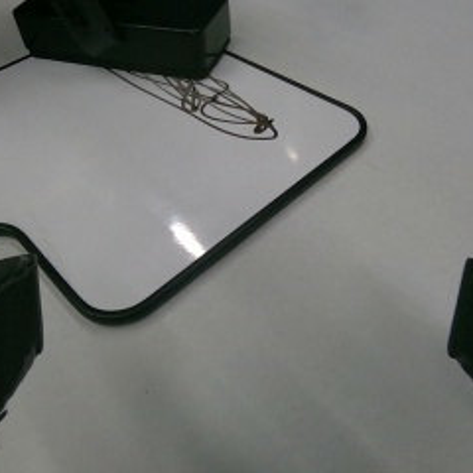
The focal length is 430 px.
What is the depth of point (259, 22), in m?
0.288
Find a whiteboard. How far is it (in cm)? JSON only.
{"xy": [109, 186], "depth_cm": 19.6}
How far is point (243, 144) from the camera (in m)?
0.206
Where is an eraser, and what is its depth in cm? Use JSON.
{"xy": [131, 32], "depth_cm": 23.8}
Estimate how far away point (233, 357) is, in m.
0.144
